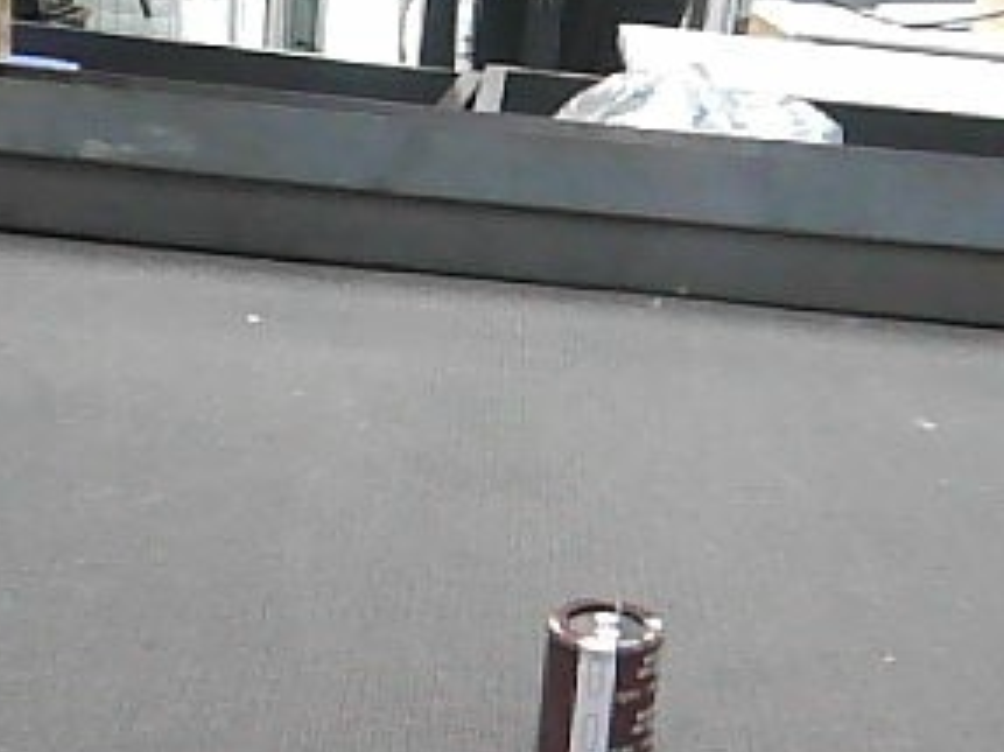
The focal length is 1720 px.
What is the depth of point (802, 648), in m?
0.528
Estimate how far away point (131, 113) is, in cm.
88.5
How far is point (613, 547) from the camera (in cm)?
58.6
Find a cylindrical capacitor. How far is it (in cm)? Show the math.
Location: (599, 659)
Endpoints: (545, 690), (653, 701)
Size in the image = √((653 − 545)² + (701 − 690)²) = 109 px
Real size ≈ 2.7 cm
Depth = focal length × real size / size in the image = 1720 × 2.7 / 109 = 42.6 cm
